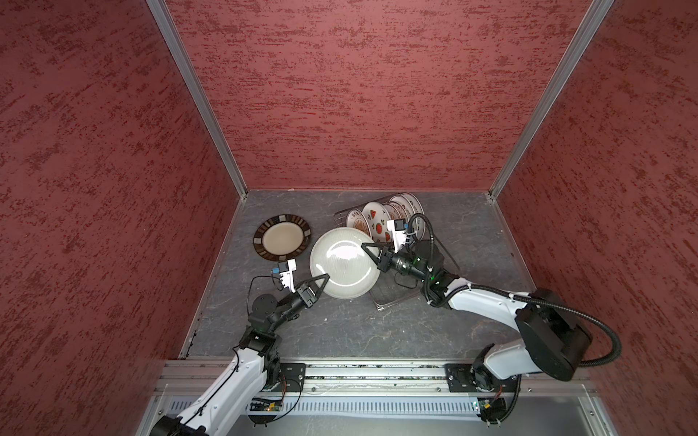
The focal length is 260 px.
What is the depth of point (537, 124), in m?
0.997
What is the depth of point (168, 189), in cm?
78.4
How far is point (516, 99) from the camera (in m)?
0.948
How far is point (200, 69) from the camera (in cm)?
86.9
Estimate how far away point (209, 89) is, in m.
0.919
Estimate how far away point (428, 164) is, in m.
1.165
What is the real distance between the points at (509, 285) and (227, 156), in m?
1.216
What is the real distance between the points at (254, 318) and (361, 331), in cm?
37.2
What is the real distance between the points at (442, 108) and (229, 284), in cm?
100.1
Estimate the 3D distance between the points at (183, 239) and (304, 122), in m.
0.582
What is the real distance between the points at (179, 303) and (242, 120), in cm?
68.0
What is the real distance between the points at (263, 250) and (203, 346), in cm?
35.6
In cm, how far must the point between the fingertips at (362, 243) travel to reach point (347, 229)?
6.4
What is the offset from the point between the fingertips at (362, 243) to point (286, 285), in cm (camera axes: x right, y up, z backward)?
-21.1, -10.6, 5.8
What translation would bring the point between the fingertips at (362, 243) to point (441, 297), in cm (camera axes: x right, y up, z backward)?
18.6, -11.3, 14.5
